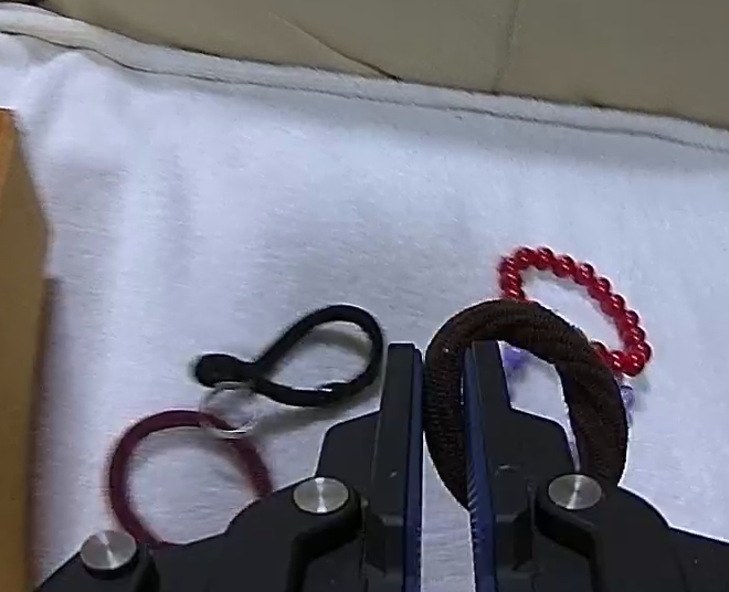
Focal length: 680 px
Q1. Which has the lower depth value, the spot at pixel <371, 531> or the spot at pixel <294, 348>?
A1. the spot at pixel <371, 531>

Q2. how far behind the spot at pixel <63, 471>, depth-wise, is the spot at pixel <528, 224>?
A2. 9.7 centimetres

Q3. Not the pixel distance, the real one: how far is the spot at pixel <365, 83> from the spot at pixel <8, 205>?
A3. 19.2 centimetres

